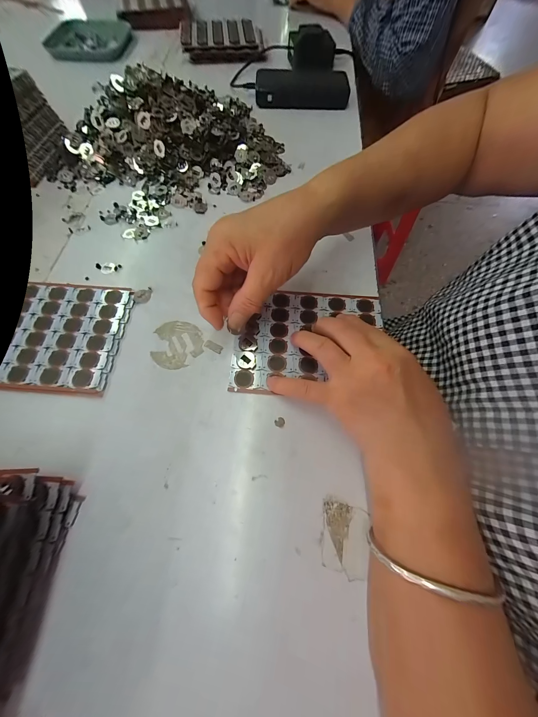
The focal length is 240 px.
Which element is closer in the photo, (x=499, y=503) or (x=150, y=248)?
(x=499, y=503)

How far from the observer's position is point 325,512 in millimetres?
190

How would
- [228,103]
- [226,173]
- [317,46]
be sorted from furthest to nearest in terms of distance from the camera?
[317,46]
[228,103]
[226,173]

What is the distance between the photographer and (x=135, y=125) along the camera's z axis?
32.0 centimetres

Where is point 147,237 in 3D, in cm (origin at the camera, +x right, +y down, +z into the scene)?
(-14.9, -14.8, 29.8)

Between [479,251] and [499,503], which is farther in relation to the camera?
[479,251]

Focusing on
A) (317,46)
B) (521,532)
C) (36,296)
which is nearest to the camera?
(521,532)

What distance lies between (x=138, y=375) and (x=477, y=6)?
0.951 meters

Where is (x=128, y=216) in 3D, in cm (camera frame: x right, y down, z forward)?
(-18.0, -18.1, 31.0)

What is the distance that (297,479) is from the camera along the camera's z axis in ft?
0.657

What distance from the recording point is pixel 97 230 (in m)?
0.301

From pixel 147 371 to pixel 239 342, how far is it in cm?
9.1

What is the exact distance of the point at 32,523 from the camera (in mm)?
166

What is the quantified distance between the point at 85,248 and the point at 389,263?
1270 millimetres

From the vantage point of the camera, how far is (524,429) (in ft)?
0.524

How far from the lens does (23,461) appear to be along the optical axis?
0.193 m

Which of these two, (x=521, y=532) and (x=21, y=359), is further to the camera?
(x=21, y=359)

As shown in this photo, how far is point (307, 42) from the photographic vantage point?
42.8cm

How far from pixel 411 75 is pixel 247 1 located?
0.468 metres

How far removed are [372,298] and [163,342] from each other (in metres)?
0.225

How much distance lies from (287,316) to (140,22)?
2.395 feet

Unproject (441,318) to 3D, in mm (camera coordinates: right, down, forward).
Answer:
(161, -37, 228)

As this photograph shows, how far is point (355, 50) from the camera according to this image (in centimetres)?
51.2
